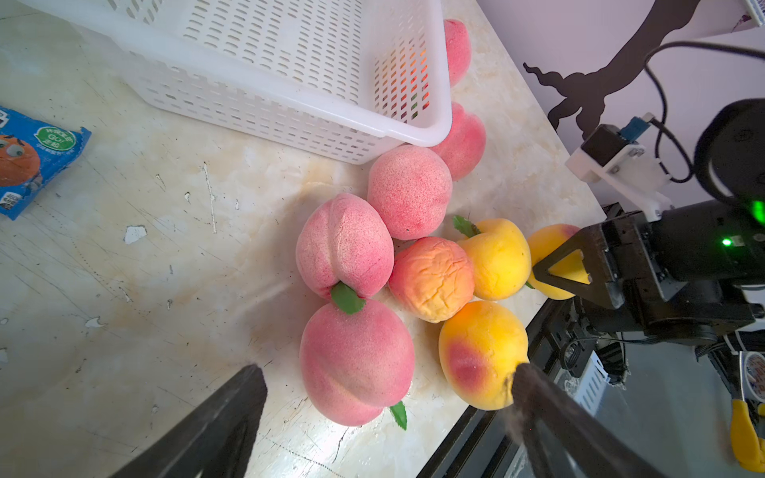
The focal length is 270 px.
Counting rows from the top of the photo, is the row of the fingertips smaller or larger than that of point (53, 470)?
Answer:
smaller
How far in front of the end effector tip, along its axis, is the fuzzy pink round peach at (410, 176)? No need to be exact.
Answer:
about 15 cm
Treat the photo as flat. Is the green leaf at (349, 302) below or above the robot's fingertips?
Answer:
above
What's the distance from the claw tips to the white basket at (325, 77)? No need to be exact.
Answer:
about 30 cm
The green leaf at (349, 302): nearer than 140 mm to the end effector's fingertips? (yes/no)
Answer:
yes
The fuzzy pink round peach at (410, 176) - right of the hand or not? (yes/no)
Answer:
yes
